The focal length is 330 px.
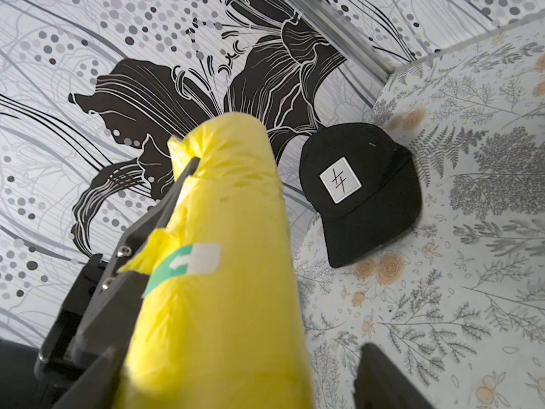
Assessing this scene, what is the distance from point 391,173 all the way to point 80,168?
49.4 cm

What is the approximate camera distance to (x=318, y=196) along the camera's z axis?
1.780 feet

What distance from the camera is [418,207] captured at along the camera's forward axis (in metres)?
0.437

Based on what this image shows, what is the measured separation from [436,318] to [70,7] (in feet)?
2.157

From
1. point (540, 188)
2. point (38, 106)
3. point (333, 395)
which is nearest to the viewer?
point (540, 188)

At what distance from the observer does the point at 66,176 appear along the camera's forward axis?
523mm

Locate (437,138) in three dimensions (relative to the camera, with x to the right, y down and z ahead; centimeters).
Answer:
(22.7, -8.8, 47.6)

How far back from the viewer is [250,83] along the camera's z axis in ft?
2.061

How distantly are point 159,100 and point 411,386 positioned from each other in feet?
1.898

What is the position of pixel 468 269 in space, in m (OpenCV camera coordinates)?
(0.190, 0.057, 0.348)

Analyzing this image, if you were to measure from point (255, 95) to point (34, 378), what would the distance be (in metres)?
0.551

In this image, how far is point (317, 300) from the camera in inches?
20.20

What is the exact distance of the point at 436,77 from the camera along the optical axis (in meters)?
0.543

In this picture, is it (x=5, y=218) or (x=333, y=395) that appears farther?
(x=5, y=218)

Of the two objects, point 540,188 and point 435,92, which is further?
point 435,92

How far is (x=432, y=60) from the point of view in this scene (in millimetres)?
576

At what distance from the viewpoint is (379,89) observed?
71.2cm
